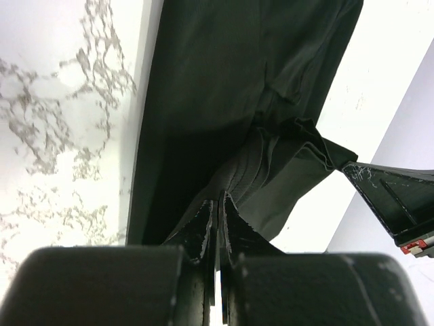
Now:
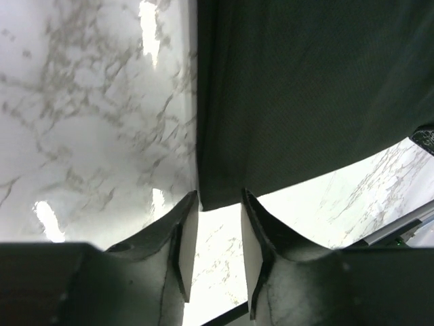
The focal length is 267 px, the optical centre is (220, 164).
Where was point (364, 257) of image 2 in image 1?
on the gripper
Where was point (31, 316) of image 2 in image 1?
on the gripper
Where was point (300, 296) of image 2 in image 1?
on the gripper
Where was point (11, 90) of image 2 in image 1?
out of view
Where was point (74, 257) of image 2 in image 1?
on the gripper
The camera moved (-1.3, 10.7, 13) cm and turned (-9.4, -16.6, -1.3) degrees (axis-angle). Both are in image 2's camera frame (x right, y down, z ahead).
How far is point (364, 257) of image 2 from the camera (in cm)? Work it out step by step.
In image 1: it moves with the camera, so can't triangulate
Depth ≈ 3.3 cm
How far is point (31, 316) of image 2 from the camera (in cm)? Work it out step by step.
In image 1: it moves with the camera, so can't triangulate
Depth ≈ 2.9 cm
